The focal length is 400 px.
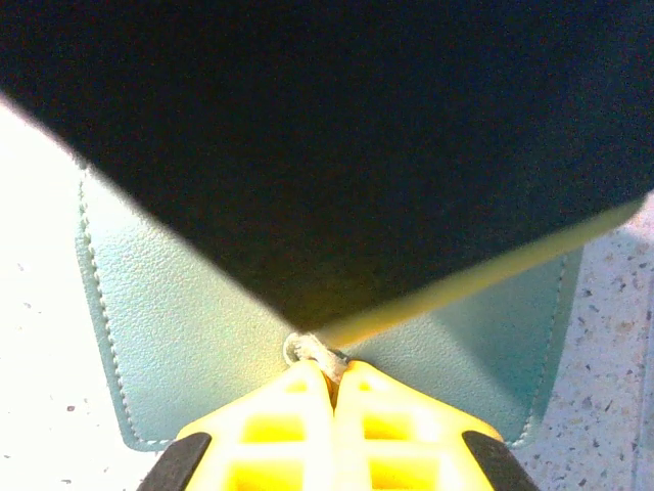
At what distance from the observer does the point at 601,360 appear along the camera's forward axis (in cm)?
12.2

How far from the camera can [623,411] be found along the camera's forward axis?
125 millimetres

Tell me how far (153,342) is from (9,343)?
0.04 m

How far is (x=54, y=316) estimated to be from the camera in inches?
4.08

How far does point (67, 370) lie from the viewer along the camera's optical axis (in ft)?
0.35

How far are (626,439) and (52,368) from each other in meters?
0.17

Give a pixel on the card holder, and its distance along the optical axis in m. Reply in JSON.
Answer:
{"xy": [174, 327], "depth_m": 0.101}

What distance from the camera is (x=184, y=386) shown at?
4.10 inches

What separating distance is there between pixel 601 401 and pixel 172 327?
5.11 inches

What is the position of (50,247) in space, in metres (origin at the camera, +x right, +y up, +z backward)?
(-0.071, 0.001, -0.101)

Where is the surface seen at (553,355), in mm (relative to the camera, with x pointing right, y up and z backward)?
(65, -31, -115)

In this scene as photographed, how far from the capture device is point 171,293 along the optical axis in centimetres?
9.9

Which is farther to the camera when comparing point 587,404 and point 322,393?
point 587,404

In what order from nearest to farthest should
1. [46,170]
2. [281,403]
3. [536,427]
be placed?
1. [281,403]
2. [46,170]
3. [536,427]

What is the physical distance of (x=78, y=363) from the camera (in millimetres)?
106

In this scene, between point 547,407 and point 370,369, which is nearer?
point 370,369

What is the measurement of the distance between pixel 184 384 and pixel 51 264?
46 mm

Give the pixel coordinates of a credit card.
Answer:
[461,292]

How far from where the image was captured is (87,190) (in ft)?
0.31
